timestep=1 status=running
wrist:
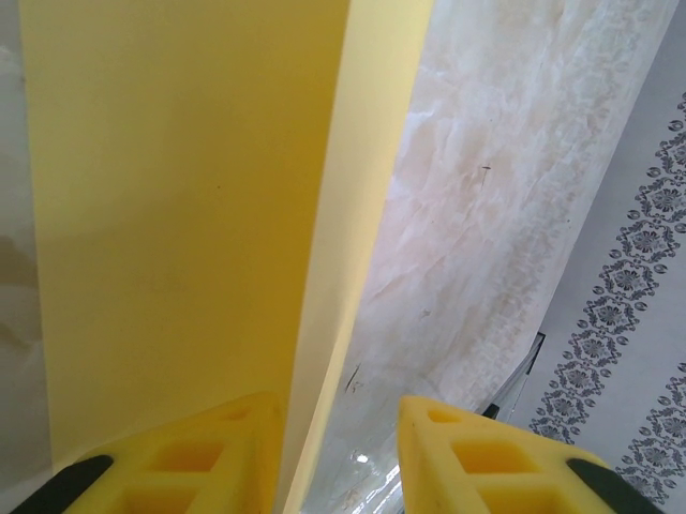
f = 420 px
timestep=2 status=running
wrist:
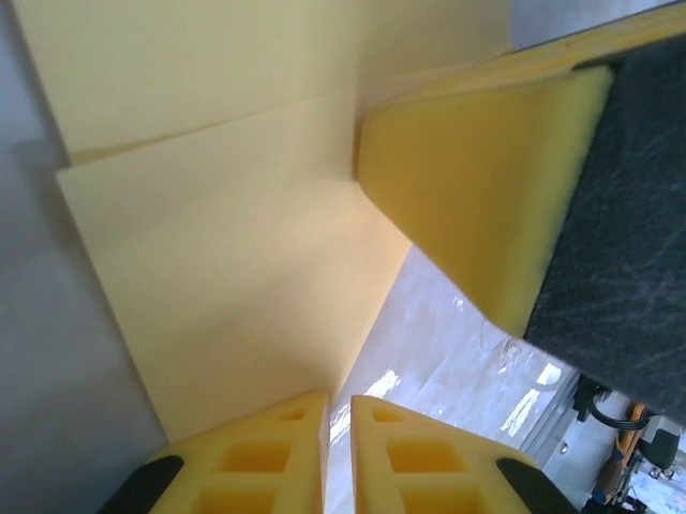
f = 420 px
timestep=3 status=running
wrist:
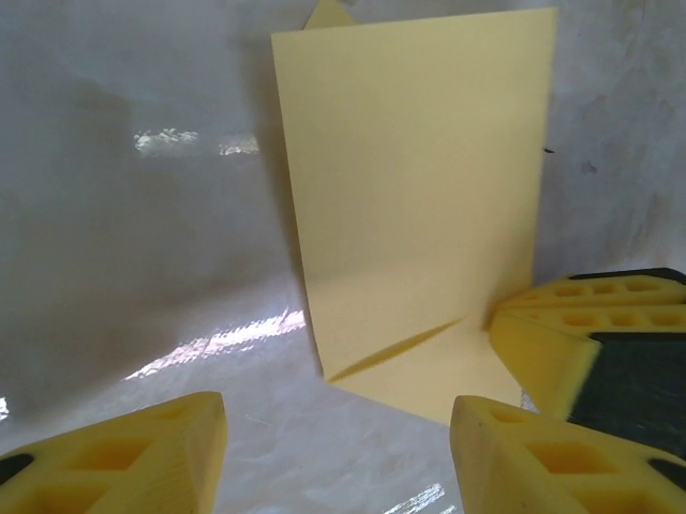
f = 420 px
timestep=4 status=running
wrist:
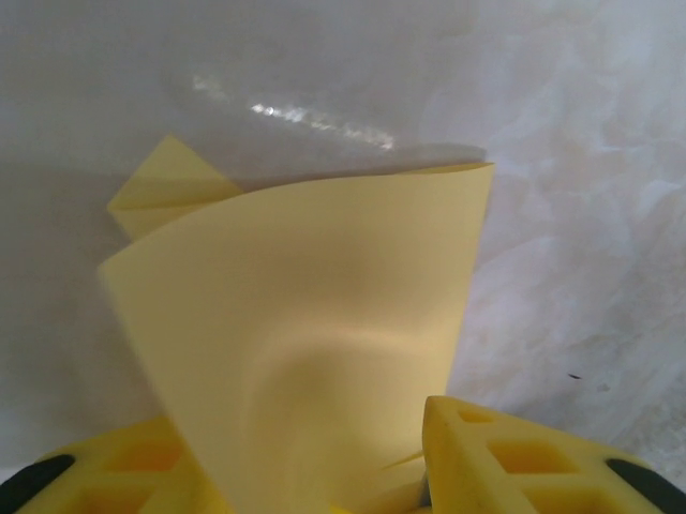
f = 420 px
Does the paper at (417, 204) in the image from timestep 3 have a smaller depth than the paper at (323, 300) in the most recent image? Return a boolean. false
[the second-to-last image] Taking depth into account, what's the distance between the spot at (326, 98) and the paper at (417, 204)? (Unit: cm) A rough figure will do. 5
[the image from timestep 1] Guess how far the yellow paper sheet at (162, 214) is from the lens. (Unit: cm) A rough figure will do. 8
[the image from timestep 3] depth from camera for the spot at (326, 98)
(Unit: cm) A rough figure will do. 11
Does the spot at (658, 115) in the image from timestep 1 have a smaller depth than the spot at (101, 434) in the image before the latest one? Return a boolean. false
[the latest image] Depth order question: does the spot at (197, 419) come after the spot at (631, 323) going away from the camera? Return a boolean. false
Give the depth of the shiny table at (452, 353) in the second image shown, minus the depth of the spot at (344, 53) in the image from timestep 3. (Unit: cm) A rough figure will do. 2
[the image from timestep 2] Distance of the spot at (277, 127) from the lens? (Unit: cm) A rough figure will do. 6
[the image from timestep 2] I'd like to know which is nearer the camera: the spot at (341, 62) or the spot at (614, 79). spot at (614, 79)
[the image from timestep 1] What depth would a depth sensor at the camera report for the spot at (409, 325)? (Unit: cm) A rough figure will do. 20
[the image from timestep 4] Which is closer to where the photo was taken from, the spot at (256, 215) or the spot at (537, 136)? spot at (256, 215)
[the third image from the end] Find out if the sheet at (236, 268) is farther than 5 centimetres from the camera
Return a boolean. true
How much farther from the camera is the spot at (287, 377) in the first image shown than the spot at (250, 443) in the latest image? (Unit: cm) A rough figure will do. 5
